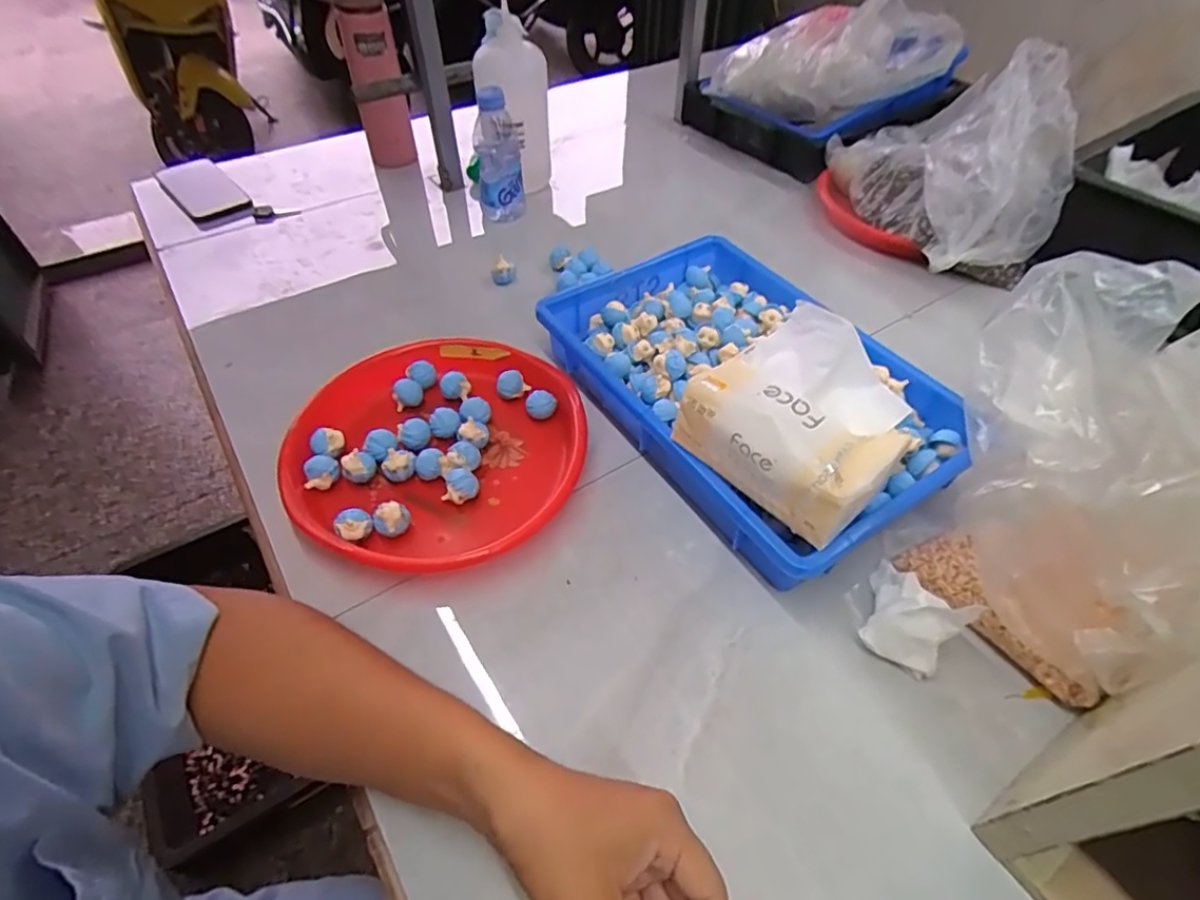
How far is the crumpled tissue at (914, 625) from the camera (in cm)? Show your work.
Endpoints: (871, 574), (972, 622)
Real span ≈ 8.0 cm
Apparent span = √((972 - 871)² + (622 - 574)²) = 112 px
Focal length ≈ 610 px
Distance from the camera = focal length × real span / apparent span = 610 × 8.0 / 112 = 43.6 cm
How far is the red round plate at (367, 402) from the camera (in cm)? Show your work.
Endpoints: (277, 455), (586, 455)
Real span ≈ 27.5 cm
Apparent span = 586 - 277 = 309 px
Distance from the camera = focal length × real span / apparent span = 610 × 27.5 / 309 = 54.3 cm
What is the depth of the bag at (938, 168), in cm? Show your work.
Endpoints: (834, 181), (1069, 60)
Real span ≈ 30.7 cm
Apparent span = √((1069 - 834)² + (181 - 60)²) = 264 px
Distance from the camera = focal length × real span / apparent span = 610 × 30.7 / 264 = 70.9 cm
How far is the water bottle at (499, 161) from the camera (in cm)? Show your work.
Endpoints: (496, 85), (500, 221)
Real span ≈ 17.4 cm
Apparent span = √((500 - 496)² + (221 - 85)²) = 136 px
Distance from the camera = focal length × real span / apparent span = 610 × 17.4 / 136 = 78.0 cm
